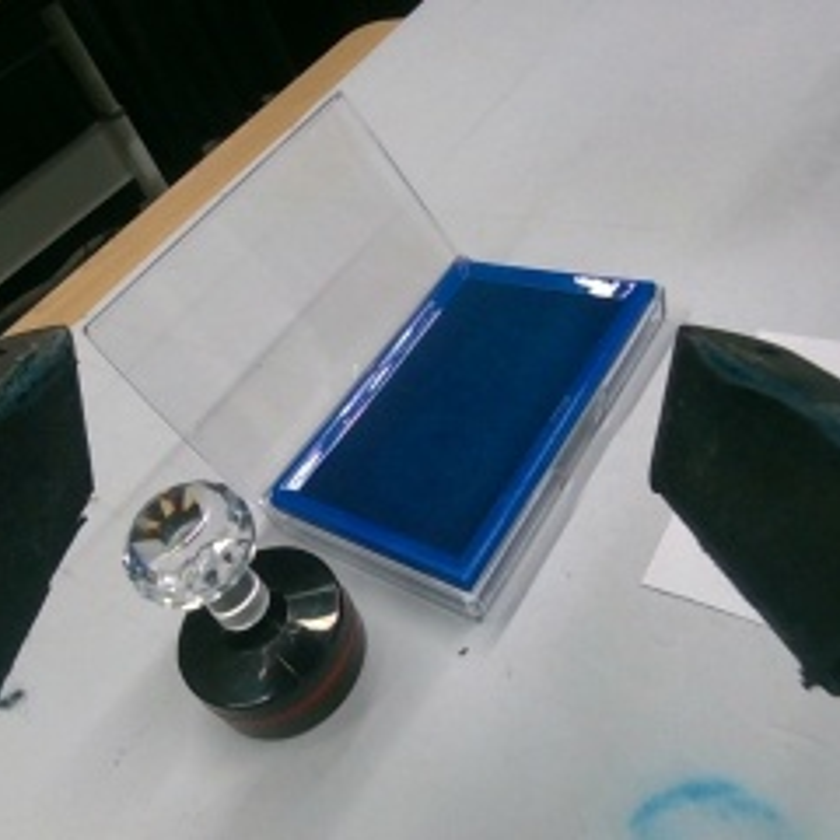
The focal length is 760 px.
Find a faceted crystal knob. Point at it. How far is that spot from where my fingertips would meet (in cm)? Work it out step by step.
Where the fingertips would meet: pixel (367, 387), depth: about 10.8 cm
Faceted crystal knob: pixel (190, 544), depth: about 17.9 cm
Ahead = object depth - fingertip depth = 17.9 - 10.8 = 7.1 cm
Right of the fingertips: about -3.8 cm
Down from the fingertips: about 3.4 cm
Straight-line distance = sqrt(ahead^2 + right^2 + down^2) = sqrt(7.1^2 + (-3.8)^2 + 3.4^2) = 8.7 cm
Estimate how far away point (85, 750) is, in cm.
23.7
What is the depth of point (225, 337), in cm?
26.8
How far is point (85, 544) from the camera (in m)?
0.304
